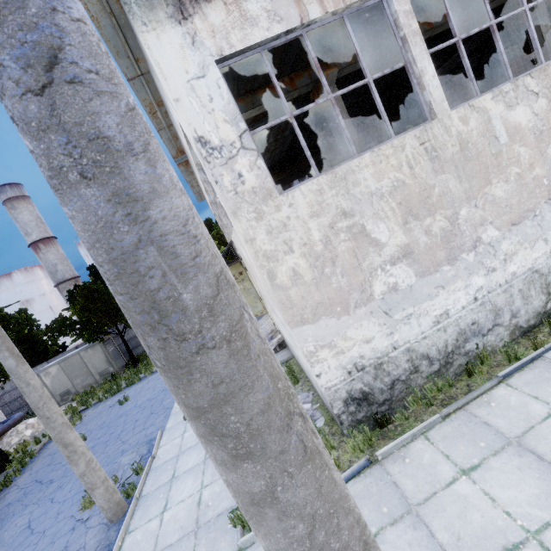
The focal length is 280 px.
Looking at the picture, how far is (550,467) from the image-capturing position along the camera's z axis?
13.1ft

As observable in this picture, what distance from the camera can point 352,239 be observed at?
5633mm

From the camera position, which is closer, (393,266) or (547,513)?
(547,513)

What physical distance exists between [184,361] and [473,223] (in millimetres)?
7122

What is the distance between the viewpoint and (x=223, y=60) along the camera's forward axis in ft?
16.7

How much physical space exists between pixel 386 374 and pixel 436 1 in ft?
47.5

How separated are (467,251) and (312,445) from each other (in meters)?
6.66

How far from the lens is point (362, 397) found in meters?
5.93

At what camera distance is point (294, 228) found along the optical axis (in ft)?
17.8

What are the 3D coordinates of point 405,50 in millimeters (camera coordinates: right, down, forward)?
(2680, -4625, 5660)

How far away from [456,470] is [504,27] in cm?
2661

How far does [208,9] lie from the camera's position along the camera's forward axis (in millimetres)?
4883

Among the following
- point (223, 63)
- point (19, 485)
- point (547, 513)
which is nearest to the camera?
point (547, 513)

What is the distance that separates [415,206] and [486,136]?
7.39ft

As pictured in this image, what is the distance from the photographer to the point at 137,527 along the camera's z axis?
263 inches

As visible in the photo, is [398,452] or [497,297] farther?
[497,297]

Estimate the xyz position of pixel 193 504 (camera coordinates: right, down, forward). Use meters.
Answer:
(-1.94, 5.41, 6.52)

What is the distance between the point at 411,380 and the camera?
6.10 metres

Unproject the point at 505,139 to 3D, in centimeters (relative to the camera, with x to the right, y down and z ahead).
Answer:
(505, -299, 604)

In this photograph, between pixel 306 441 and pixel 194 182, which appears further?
pixel 194 182

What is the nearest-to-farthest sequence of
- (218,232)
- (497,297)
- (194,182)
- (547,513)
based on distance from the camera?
(547,513), (497,297), (194,182), (218,232)

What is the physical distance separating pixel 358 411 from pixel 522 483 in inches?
104

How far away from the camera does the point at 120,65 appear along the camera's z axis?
258 inches
